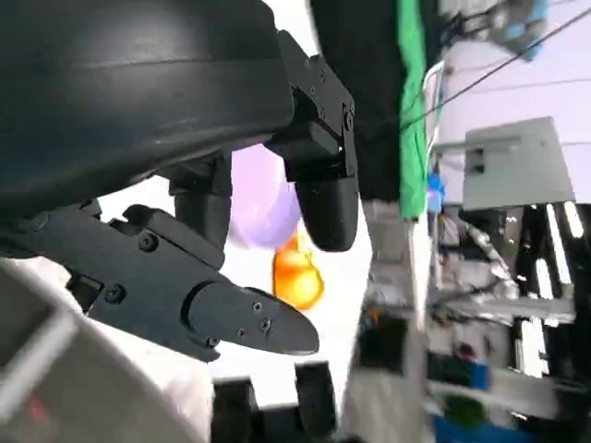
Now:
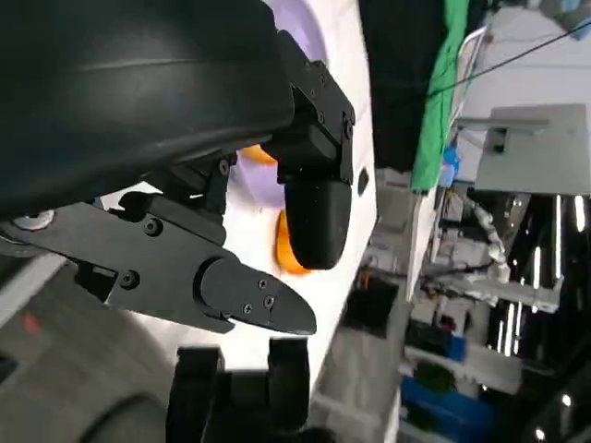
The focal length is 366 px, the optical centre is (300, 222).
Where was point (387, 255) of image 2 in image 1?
[391, 287]
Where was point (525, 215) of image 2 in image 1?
[522, 230]
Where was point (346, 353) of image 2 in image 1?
[368, 398]
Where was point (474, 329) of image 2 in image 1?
[496, 354]
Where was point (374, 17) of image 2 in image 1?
[338, 67]
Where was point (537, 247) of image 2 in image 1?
[539, 259]
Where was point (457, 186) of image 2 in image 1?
[448, 211]
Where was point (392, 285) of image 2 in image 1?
[402, 319]
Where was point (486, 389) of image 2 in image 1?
[521, 416]
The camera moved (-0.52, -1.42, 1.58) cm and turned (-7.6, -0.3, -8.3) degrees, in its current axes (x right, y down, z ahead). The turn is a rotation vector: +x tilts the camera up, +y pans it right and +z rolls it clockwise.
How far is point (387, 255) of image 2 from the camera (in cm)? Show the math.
Match in image 1: (391, 287)
Lens distortion: small
With the camera's turn undone = (391, 287) rotated by (7.6, 0.3, 8.3) degrees = (385, 250)
Disparity in y = 250 - 255 = -5 px, too small to triangulate
Depth by eye: about 268.2 cm
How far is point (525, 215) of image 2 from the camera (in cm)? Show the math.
Match in image 1: (522, 230)
Lens distortion: small
With the camera's turn undone = (522, 230) rotated by (7.6, 0.3, 8.3) degrees = (525, 214)
Disparity in y = 214 - 215 = -1 px, too small to triangulate
Depth by eye: about 444.9 cm
